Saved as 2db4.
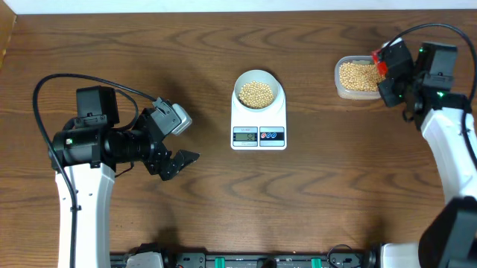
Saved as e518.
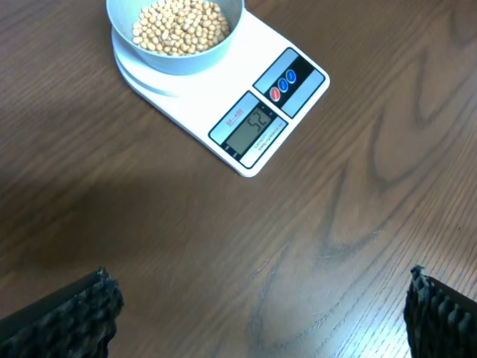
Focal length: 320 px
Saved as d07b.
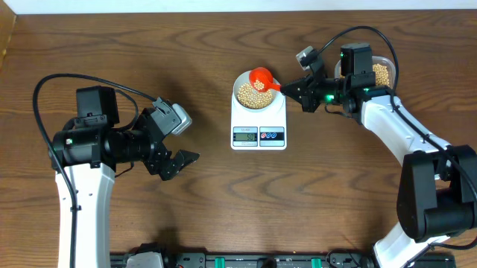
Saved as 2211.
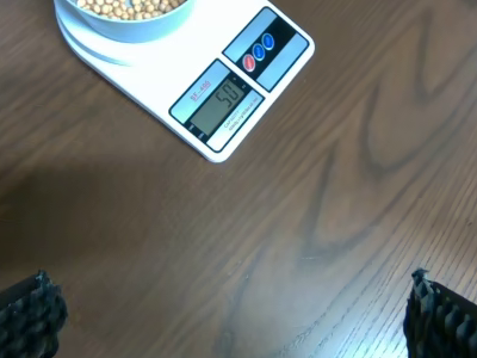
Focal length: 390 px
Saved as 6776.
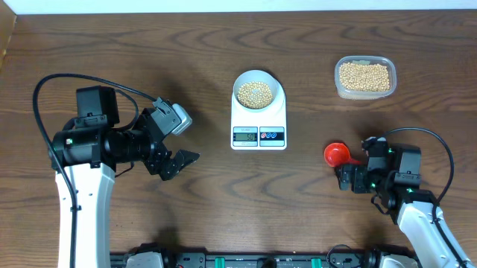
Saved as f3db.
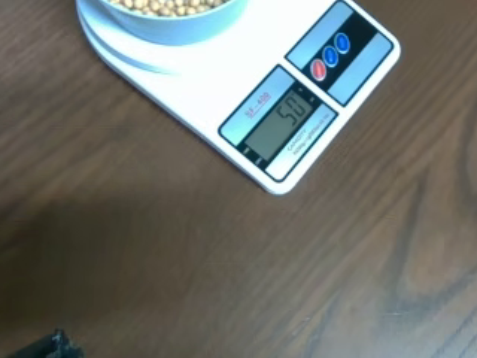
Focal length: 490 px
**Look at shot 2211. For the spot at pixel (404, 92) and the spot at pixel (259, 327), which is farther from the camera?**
The spot at pixel (404, 92)

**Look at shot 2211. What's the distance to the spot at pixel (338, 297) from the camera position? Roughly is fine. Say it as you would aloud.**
Thirty-two centimetres

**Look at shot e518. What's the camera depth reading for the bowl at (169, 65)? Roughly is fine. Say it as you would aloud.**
Twenty-nine centimetres

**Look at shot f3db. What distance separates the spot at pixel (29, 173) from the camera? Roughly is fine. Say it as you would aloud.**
Thirty-four centimetres

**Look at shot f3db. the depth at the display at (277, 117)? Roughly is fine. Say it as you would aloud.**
Thirty-three centimetres

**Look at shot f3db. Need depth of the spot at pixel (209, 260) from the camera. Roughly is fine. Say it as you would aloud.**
Thirty-two centimetres

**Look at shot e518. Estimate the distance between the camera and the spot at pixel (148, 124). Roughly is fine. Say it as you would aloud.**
Thirty-five centimetres

